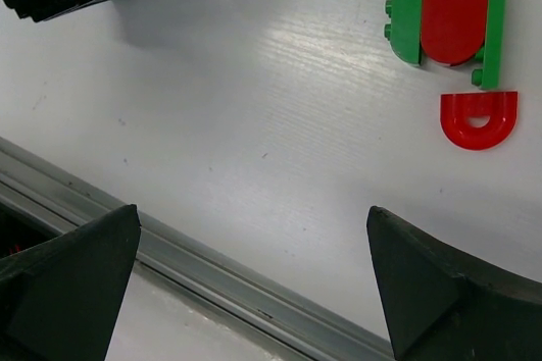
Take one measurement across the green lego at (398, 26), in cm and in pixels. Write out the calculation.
Actual span ~ 2.3 cm
Opposite edges: (385, 26), (420, 27)
Span in pixels = sqrt((420 - 385)**2 + (27 - 26)**2) = 35 px
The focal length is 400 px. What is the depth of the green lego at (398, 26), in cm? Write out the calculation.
Distance from the camera = focal length * actual span / span in pixels = 400 * 2.3 / 35 = 26.3 cm
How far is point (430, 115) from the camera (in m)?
0.296
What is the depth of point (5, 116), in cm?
49.0
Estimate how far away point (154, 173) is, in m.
0.408
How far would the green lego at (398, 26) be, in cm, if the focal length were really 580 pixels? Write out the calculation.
Distance from the camera = focal length * actual span / span in pixels = 580 * 2.3 / 35 = 38.1 cm
